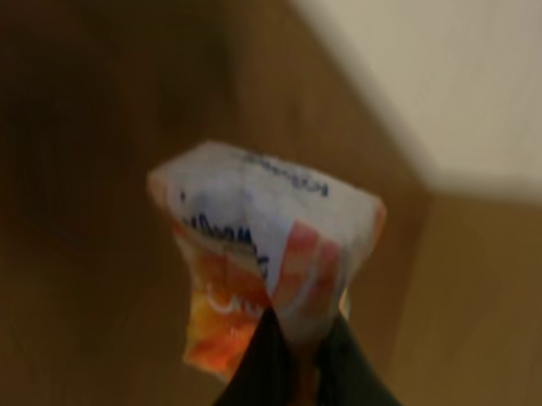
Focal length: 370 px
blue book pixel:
Not found.
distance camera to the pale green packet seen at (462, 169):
Pale green packet not found.
distance between the point at (17, 107) and the point at (298, 218):
13.2 cm.
depth reading for the point at (26, 88):
15.0 cm.
